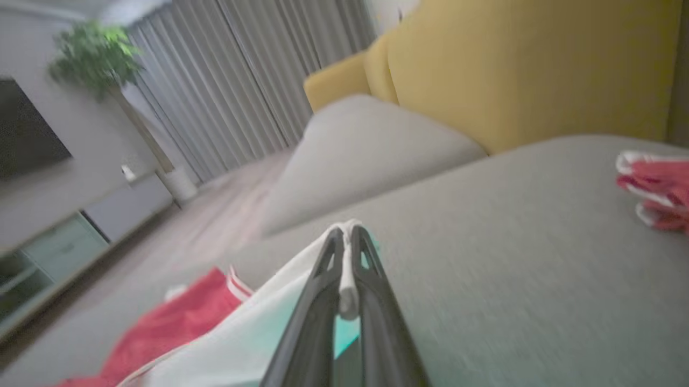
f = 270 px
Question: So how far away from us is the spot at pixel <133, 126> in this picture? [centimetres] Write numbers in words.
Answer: two hundred ninety-six centimetres

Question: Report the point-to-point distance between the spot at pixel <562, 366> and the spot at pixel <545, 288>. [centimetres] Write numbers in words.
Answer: six centimetres

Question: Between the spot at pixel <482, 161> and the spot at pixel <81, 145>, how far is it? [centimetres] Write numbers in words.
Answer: three hundred twenty-eight centimetres

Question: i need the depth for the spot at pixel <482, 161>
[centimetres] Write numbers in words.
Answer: forty centimetres

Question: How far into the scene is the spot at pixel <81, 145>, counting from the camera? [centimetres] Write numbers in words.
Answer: two hundred thirty-two centimetres

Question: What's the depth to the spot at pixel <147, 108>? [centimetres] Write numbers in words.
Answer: three hundred twenty-nine centimetres

